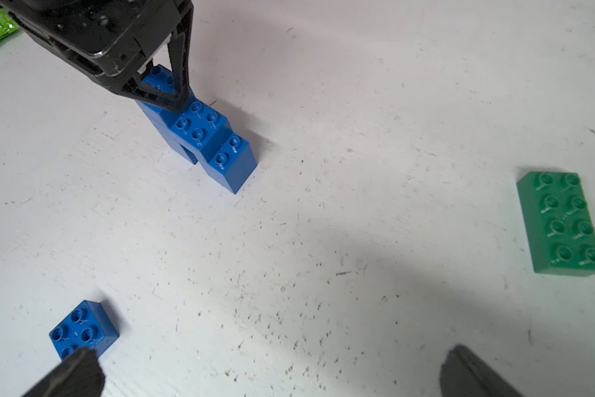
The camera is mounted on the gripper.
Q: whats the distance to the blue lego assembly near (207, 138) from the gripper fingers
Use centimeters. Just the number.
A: 18.0
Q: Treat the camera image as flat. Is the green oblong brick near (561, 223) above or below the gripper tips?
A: above
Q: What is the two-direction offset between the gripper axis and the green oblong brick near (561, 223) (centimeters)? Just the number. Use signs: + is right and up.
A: [18.9, -4.6]
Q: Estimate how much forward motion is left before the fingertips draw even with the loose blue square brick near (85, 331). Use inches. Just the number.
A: 4.2
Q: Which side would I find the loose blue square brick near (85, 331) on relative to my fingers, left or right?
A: left
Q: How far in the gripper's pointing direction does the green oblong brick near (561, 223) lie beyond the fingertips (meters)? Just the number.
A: 0.128
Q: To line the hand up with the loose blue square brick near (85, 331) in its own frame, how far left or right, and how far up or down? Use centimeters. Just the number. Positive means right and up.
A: [-13.1, -11.7]
